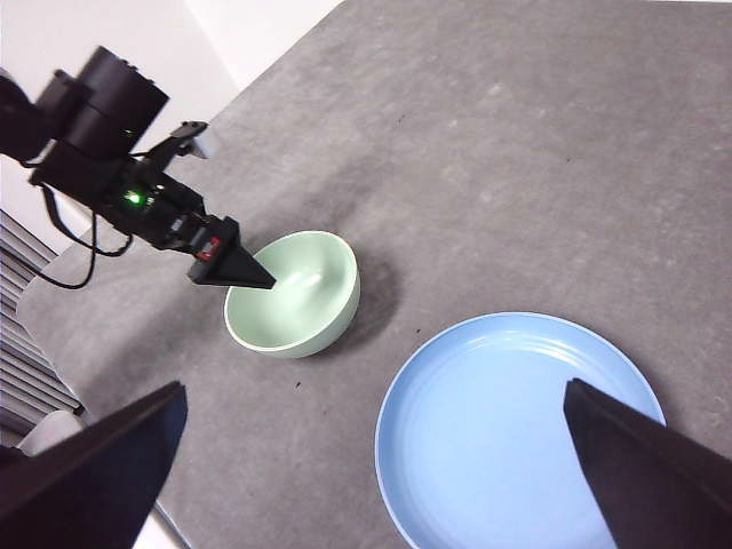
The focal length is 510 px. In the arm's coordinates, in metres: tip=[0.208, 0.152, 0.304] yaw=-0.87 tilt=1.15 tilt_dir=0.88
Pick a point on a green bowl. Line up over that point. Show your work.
Green bowl: pixel (288, 320)
Going straight down, the gripper lands: below the picture
Offset right in the picture ≈ -0.197 m
Offset up in the picture ≈ 0.261 m
Picture right, in the arm's axes = (cos(yaw), sin(yaw)) = (cos(-0.87), sin(-0.87)) = (0.645, -0.764)
Picture up, in the arm's axes = (-sin(yaw), cos(yaw)) = (0.764, 0.645)
Move = offset right × picture right + offset up × picture up = -0.197 × (0.645, -0.764) + 0.261 × (0.764, 0.645) = (0.072, 0.319) m
Target = tip + move = (0.208, 0.152) + (0.072, 0.319) = (0.280, 0.471) m
Length of the move = √(0.072² + 0.319²) = 0.327 m
Lined up before the move (within 0.02 m)? 0.327 ≥ 0.02, so no
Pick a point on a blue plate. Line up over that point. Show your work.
Blue plate: pixel (478, 469)
Going straight down, the gripper lands: below the picture
Offset right in the picture ≈ -0.025 m
Offset up in the picture ≈ 0.089 m
Picture right, in the arm's axes = (cos(yaw), sin(yaw)) = (cos(-0.87), sin(-0.87)) = (0.645, -0.764)
Picture up, in the arm's axes = (-sin(yaw), cos(yaw)) = (0.764, 0.645)
Move = offset right × picture right + offset up × picture up = -0.025 × (0.645, -0.764) + 0.089 × (0.764, 0.645) = (0.052, 0.077) m
Target = tip + move = (0.208, 0.152) + (0.052, 0.077) = (0.260, 0.229) m
Length of the move = √(0.052² + 0.077²) = 0.093 m
Lined up before the move (within 0.02 m)? 0.093 ≥ 0.02, so no
